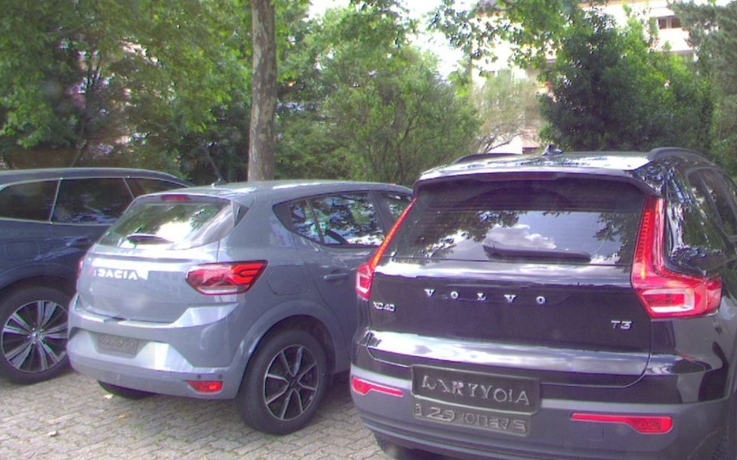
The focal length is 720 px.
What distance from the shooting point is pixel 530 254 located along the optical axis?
9.20ft

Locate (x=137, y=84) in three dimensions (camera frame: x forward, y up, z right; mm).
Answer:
(28046, 5152, -8222)

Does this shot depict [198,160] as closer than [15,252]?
No

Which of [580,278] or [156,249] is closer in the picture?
[580,278]

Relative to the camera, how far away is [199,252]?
443 cm

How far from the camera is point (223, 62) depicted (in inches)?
804

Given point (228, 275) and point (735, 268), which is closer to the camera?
point (735, 268)

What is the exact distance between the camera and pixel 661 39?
1738cm

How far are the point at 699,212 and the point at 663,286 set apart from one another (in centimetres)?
58

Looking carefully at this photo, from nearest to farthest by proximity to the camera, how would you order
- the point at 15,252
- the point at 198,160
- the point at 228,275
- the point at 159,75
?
the point at 228,275
the point at 15,252
the point at 159,75
the point at 198,160

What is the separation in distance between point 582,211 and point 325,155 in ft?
106

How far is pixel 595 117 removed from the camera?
15753 mm

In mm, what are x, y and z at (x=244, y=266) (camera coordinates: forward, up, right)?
(4424, -203, -701)

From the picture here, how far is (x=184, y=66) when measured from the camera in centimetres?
2458

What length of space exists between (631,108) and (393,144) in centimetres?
787

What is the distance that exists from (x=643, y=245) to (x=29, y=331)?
5.11 meters

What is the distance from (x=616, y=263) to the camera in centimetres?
267

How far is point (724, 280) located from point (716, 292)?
13 centimetres

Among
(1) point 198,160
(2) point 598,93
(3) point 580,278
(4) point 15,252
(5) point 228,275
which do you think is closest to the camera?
(3) point 580,278

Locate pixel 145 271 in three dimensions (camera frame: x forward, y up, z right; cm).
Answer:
(454, -23, -127)

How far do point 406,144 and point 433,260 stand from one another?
1741cm

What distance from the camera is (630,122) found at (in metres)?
14.4

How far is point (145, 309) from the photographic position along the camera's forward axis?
176 inches
